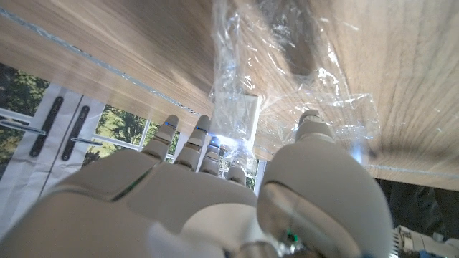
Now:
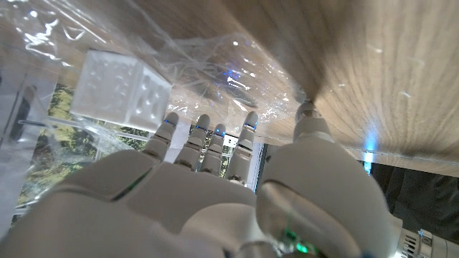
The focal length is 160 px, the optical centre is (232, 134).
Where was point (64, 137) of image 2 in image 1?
[107, 154]
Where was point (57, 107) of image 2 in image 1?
[104, 125]
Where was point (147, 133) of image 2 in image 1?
[173, 152]
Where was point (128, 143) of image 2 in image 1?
hidden
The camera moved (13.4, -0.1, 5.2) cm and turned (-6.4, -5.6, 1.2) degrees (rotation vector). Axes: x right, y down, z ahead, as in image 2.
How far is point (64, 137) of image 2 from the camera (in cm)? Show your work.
Same point in image 1: (107, 154)
Lens distortion: small
Corrected for the turn = (107, 154) rotated by (6.4, 5.6, -1.2) degrees = (132, 138)
Parallax in x = 132 - 64 = 68 px
Pixels from centre = 132 - 232 = -100 px
Depth = (focal length · move right - pixels from centre · move ahead) / parallax = (160 · 13.4 - (-100) · 5.2) / 68 = (2144 - (-520)) / 68 = 2664 / 68 = 39.2 cm
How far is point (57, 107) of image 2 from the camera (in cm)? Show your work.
Same point in image 1: (104, 125)
Lens distortion: small
Corrected for the turn = (104, 125) rotated by (6.4, 5.6, -1.2) degrees = (126, 111)
Parallax in x = 126 - 57 = 69 px
Pixels from centre = 126 - 232 = -106 px
Depth = (focal length · move right - pixels from centre · move ahead) / parallax = (160 · 13.4 - (-106) · 5.2) / 69 = (2144 - (-551.2)) / 69 = 2695.2 / 69 = 39.1 cm
